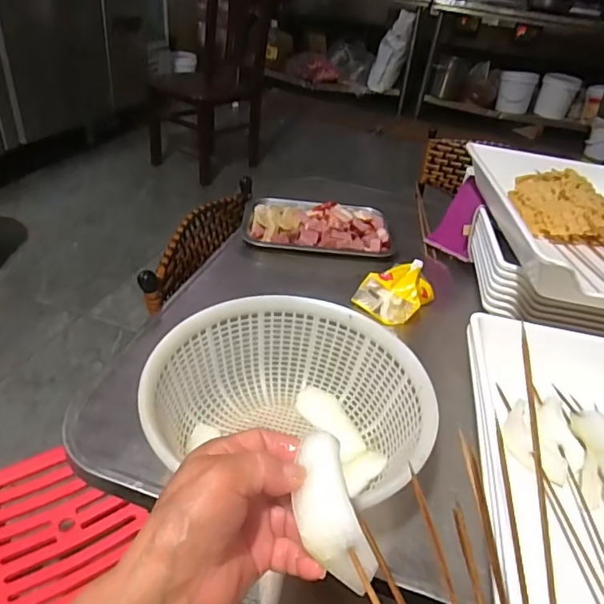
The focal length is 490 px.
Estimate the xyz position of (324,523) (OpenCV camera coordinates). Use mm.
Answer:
(12, 118, 263)

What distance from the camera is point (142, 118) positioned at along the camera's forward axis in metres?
2.57

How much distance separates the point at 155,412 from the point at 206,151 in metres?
1.97

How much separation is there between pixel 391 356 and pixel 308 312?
3.86 inches

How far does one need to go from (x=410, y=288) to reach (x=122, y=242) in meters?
1.48

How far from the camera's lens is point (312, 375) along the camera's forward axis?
21.23 inches

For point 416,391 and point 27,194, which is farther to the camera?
point 27,194

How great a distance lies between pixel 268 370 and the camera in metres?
0.54

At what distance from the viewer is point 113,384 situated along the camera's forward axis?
1.726 ft

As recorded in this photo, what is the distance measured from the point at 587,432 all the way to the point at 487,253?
0.850 ft

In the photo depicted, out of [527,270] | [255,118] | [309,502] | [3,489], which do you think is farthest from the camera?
[255,118]

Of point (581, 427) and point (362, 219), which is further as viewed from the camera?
point (362, 219)

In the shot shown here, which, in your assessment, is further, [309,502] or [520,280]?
[520,280]

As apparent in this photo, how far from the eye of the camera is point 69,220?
1940 millimetres

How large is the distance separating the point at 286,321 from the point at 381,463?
0.562 ft

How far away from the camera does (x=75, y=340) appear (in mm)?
1344

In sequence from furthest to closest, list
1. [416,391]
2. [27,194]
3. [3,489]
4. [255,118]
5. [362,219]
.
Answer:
[255,118]
[27,194]
[362,219]
[3,489]
[416,391]

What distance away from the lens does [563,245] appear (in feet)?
2.04

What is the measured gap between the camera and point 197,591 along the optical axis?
9.39 inches

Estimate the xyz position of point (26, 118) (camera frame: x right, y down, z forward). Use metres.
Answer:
(-1.214, -0.811, 2.183)

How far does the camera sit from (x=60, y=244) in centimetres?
178.8

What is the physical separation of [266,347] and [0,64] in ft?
6.22

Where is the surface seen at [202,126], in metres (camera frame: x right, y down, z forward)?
(-0.427, -0.749, 2.118)
